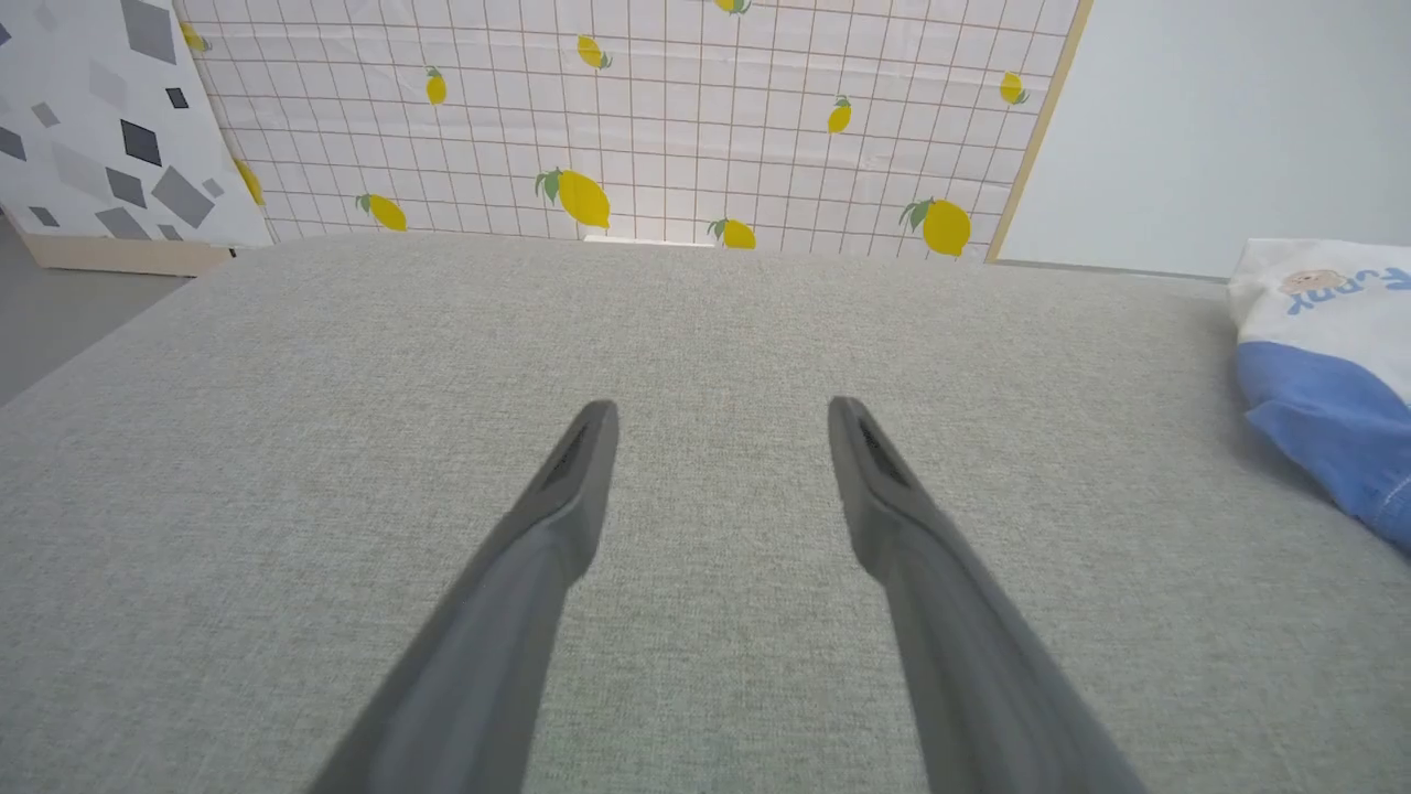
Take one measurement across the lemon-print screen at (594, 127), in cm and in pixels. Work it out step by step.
True size ≈ 125.9 cm
Opposite edges: (221, 127), (1044, 127)
Apparent size = 1044 − 221 = 823 px
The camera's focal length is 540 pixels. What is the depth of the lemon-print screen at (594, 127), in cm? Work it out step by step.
Depth = focal length × true size ÷ apparent size = 540 × 125.9 ÷ 823 = 82.6 cm
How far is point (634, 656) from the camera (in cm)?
15.3
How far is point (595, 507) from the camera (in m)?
0.090
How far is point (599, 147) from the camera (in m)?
0.813
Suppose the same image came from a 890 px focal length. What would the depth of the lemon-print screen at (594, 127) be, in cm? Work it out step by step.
Depth = focal length × true size ÷ apparent size = 890 × 125.9 ÷ 823 = 136.1 cm
